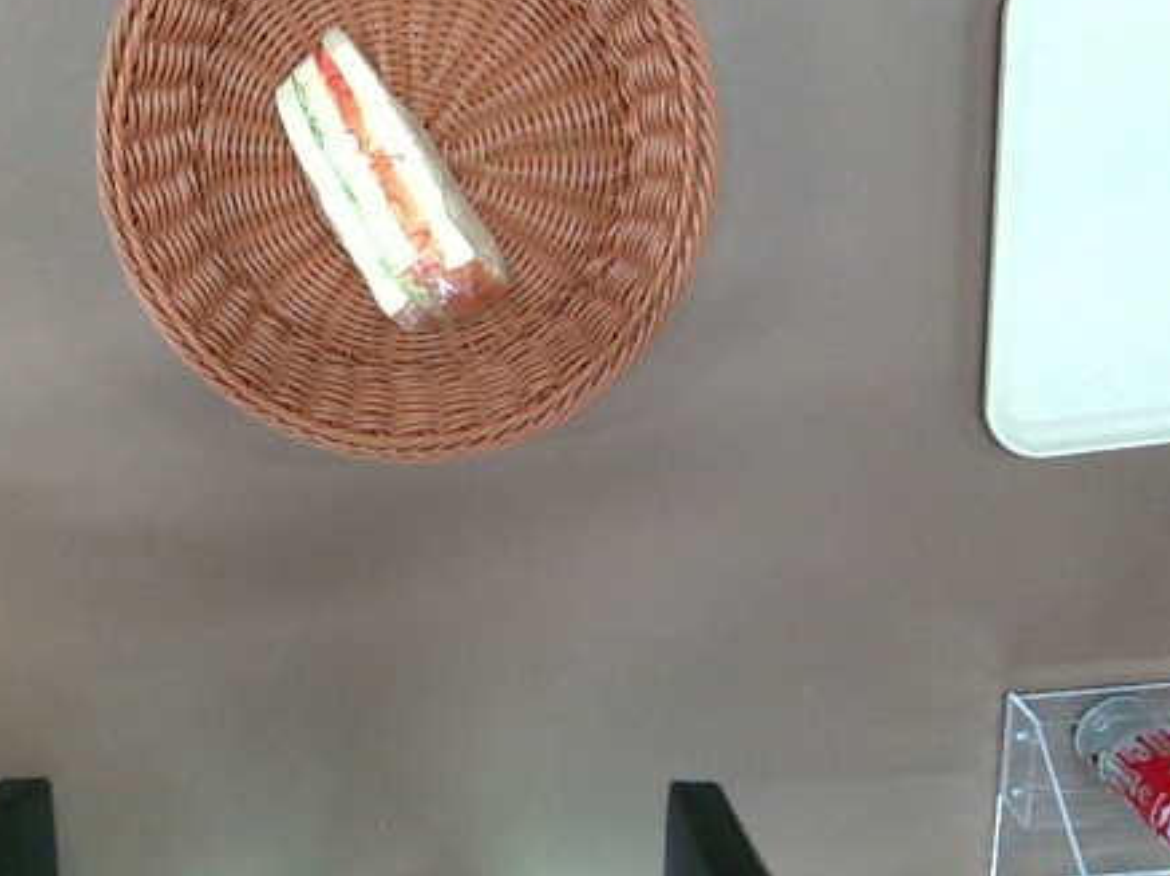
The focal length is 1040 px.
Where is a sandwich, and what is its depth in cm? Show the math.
Position in the image: (392, 180)
Endpoints: (325, 212), (433, 148)
Apparent size = sqrt((433 - 325)^2 + (212 - 148)^2) = 126 px
True size ≈ 5.6 cm
Distance from the camera = focal length * true size / apparent size = 1040 * 5.6 / 126 = 46.2 cm
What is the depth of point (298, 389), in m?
0.545
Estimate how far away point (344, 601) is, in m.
0.631
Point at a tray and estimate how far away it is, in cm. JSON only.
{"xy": [1152, 180], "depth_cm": 53.2}
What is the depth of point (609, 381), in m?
0.522
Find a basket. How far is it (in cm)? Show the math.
Position in the image: (571, 46)
Endpoints: (113, 234), (700, 38)
Apparent size = sqrt((700 - 113)^2 + (234 - 38)^2) = 619 px
True size ≈ 29.0 cm
Distance from the camera = focal length * true size / apparent size = 1040 * 29.0 / 619 = 48.7 cm
